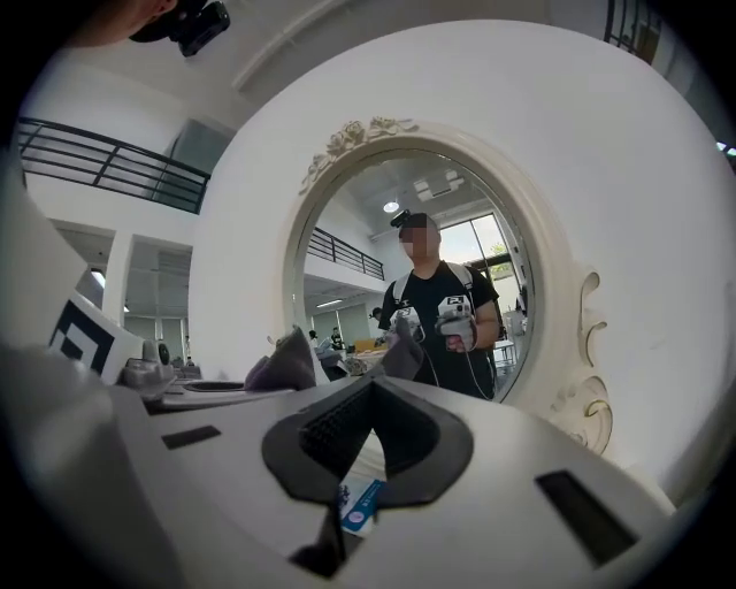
[INFO] pixel (254,304) or pixel (484,169) farther away: pixel (254,304)
[INFO] 3D distance between pixel (254,304) and pixel (484,169) (m): 0.580
[INFO] camera-to-pixel (485,183) distance (m): 0.217
[INFO] point-to-point distance pixel (507,165)–pixel (485,183) (m): 0.045
[INFO] nearer item, pixel (411,407) vs pixel (507,165): pixel (411,407)
[INFO] pixel (290,247) range from camera (m): 0.389
[INFO] camera range to pixel (468,423) (m): 0.052
